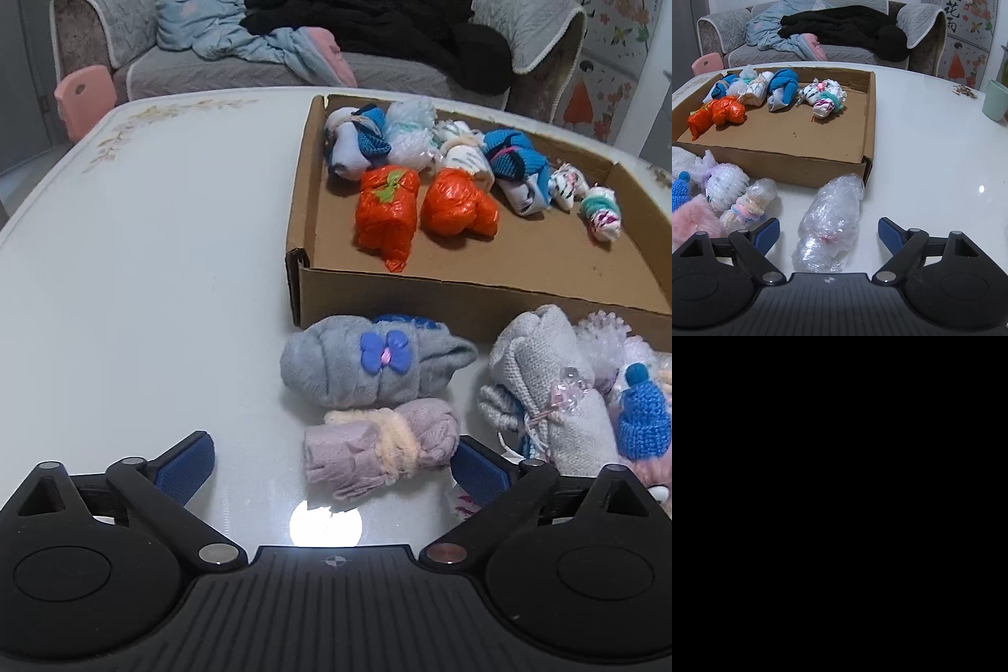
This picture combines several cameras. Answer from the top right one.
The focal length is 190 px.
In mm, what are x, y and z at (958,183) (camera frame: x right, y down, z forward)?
(145, 17, 203)

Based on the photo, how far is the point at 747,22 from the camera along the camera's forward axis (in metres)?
1.00

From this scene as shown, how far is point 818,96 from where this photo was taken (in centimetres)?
26.0

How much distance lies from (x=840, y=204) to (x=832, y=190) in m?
0.01

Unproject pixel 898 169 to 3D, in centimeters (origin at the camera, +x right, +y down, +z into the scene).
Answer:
(6.7, 0.1, 21.4)

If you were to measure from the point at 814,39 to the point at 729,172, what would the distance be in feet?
3.45

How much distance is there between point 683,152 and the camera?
15.5cm

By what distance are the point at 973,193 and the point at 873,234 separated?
0.14 m

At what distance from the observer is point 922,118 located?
294 mm

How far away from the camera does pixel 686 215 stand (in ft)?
0.35

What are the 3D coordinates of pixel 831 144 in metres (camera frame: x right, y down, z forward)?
(-0.010, -0.028, 0.229)

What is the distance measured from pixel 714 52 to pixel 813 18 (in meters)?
0.70

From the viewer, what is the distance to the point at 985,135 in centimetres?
28.3

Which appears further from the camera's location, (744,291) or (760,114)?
(760,114)

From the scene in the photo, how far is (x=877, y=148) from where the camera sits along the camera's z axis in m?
0.24

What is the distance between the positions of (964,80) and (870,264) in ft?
5.09

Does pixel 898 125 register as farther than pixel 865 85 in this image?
No

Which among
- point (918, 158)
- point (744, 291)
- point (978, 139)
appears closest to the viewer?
point (744, 291)

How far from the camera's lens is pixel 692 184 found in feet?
0.47

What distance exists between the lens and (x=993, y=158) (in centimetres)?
24.2

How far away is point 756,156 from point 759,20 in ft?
4.66

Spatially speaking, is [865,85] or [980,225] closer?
[980,225]

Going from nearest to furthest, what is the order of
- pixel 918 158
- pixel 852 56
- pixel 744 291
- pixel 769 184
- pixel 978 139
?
pixel 744 291
pixel 769 184
pixel 918 158
pixel 978 139
pixel 852 56
